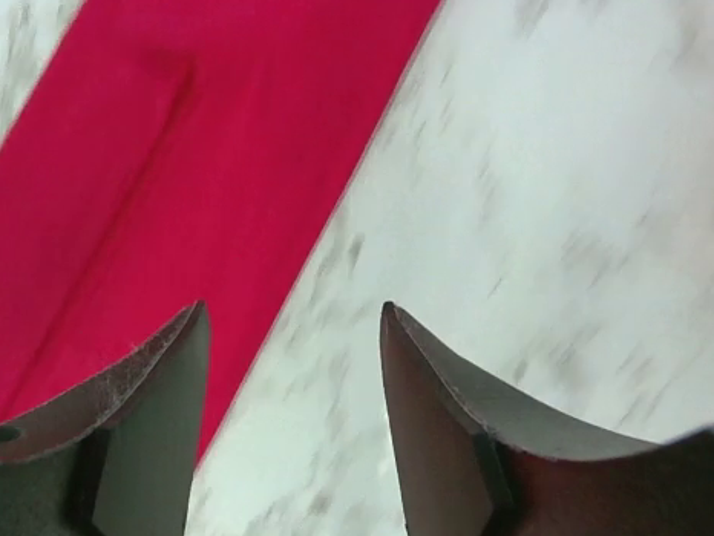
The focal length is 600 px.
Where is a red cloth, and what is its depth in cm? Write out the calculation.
Pixel: (172, 167)
Edge pixels: (43, 77), (321, 226)
Span in the image = √((321 - 43)² + (226 - 77)²) = 315 px
Physical span ≈ 22.7 cm
Depth = focal length × physical span / span in the image = 600 × 22.7 / 315 = 43.2 cm
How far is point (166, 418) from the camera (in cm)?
10.1
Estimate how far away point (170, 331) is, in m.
0.126
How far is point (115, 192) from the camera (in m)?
0.410
